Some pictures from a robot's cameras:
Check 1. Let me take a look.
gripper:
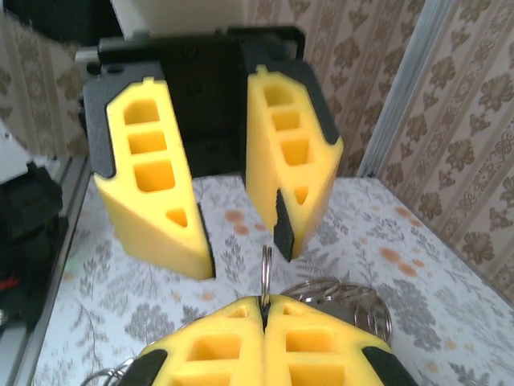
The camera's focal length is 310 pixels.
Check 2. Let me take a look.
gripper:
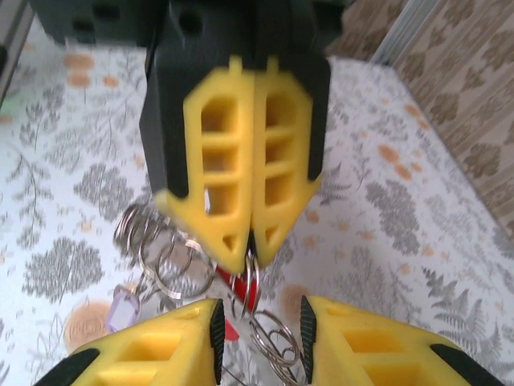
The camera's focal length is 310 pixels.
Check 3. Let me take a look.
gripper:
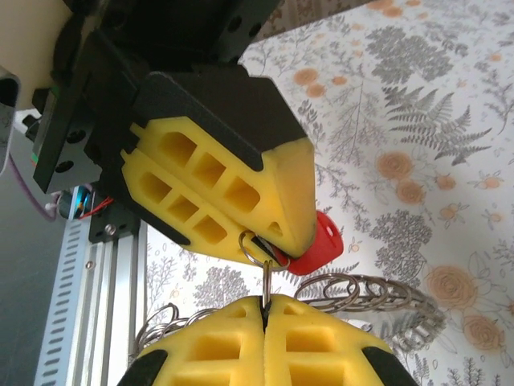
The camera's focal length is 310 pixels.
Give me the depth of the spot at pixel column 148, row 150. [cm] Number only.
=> 9.5
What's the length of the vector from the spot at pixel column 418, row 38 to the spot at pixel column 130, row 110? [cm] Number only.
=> 53.0
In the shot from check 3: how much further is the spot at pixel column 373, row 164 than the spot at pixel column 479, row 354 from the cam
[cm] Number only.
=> 12.4
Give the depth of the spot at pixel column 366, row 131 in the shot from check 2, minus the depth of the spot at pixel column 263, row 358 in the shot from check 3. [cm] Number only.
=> 49.0
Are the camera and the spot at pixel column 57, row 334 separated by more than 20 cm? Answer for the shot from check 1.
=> Yes.
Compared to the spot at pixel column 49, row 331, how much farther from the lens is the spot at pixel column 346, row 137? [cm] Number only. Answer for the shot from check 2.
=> 27.1
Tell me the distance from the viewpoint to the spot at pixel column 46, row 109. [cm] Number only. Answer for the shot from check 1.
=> 61.7
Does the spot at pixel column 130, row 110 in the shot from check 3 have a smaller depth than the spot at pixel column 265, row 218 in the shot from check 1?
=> Yes.
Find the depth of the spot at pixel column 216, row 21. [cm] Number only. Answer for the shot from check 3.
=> 10.8
